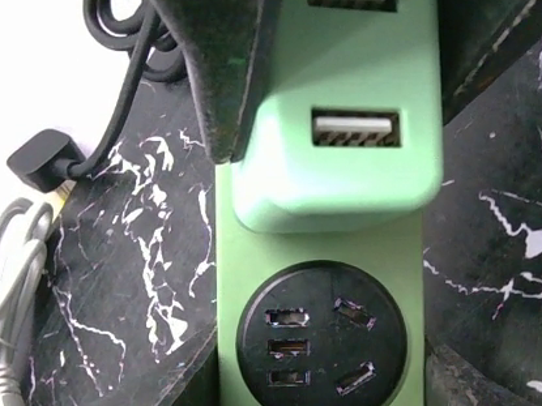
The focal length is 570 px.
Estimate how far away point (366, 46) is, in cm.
8.2
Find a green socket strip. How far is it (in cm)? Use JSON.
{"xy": [329, 186], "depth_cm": 8.1}
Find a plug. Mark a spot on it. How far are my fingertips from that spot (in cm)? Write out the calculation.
Where the fingertips would meet: at (320, 343), depth ≈ 14.9 cm
Plug: at (41, 162), depth ≈ 32.0 cm
Forward = object depth − fingertip depth = 32.0 − 14.9 = 17.1 cm
Right of the fingertips ≈ -16.2 cm
Down from the fingertips ≈ -8.2 cm
Distance = √(forward² + right² + down²) = √(17.1² + (-16.2)² + (-8.2)²) = 24.9 cm
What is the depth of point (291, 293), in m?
0.117
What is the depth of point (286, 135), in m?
0.081
